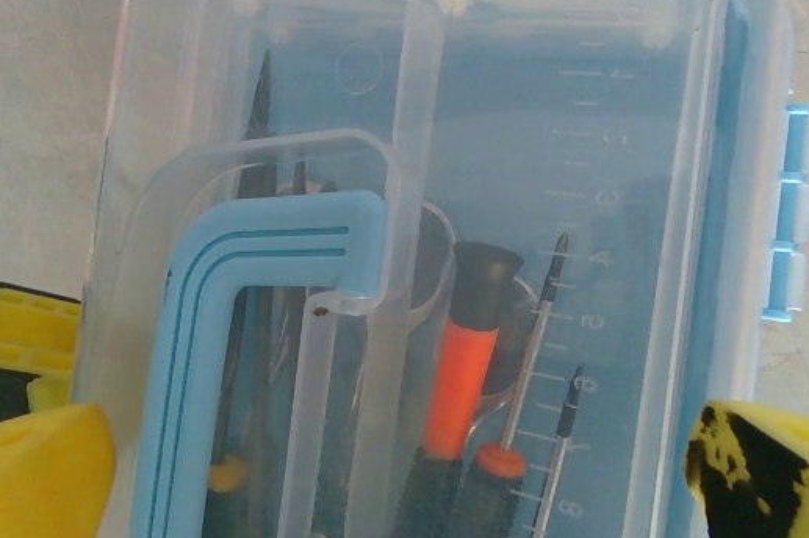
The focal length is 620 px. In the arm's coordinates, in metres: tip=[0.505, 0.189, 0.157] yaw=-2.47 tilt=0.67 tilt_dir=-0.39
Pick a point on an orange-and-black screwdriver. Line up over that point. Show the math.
Orange-and-black screwdriver: at (456, 390)
Spot straight below the gripper: (477, 385)
Gap right in the picture ≈ -0.005 m
Gap up in the picture ≈ -0.001 m
Picture right, in the arm's axes = (cos(yaw), sin(yaw)) = (cos(-2.47), sin(-2.47)) = (-0.783, -0.622)
Picture up, in the arm's axes = (-sin(yaw), cos(yaw)) = (0.622, -0.783)
Move = gap right × picture right + gap up × picture up = -0.005 × (-0.783, -0.622) + (-0.001) × (0.622, -0.783) = (0.003, 0.004) m
Target = tip + move = (0.505, 0.189) + (0.003, 0.004) = (0.508, 0.193) m
Length of the move = √(0.003² + 0.004²) = 0.005 m
Already lined up (within 0.02 m)? 0.005 < 0.02, so yes
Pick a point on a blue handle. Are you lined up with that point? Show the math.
Blue handle: at (188, 366)
Spot straight below the gripper: (477, 385)
Gap right in the picture ≈ -0.057 m
Gap up in the picture ≈ 0.006 m
Picture right, in the arm's axes = (cos(yaw), sin(yaw)) = (cos(-2.47), sin(-2.47)) = (-0.783, -0.622)
Picture up, in the arm's axes = (-sin(yaw), cos(yaw)) = (0.622, -0.783)
Move = gap right × picture right + gap up × picture up = -0.057 × (-0.783, -0.622) + 0.006 × (0.622, -0.783) = (0.048, 0.031) m
Target = tip + move = (0.505, 0.189) + (0.048, 0.031) = (0.553, 0.220) m
Length of the move = √(0.048² + 0.031²) = 0.057 m
Lined up (within 0.02 m)? 0.057 ≥ 0.02, so no
